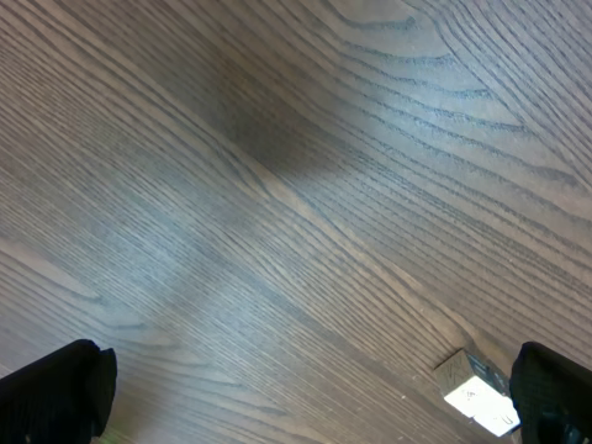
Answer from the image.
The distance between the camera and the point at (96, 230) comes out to 28.4 cm.
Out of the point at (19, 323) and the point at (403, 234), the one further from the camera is the point at (19, 323).
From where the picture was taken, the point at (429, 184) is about 25.9 cm away.
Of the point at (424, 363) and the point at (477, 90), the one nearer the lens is the point at (477, 90).
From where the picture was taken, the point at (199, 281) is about 29.6 cm away.
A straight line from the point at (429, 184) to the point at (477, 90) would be 6.2 cm long.
